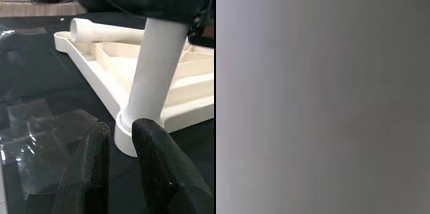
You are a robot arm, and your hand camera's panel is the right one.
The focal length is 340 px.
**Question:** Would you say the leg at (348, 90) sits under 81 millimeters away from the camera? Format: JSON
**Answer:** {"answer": true}

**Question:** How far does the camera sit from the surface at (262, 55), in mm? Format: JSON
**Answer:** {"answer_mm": 47}

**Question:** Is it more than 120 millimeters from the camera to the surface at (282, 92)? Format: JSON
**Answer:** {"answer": false}

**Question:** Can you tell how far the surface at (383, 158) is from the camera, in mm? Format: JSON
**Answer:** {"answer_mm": 51}

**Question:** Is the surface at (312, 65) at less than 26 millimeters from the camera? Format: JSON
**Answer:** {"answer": false}

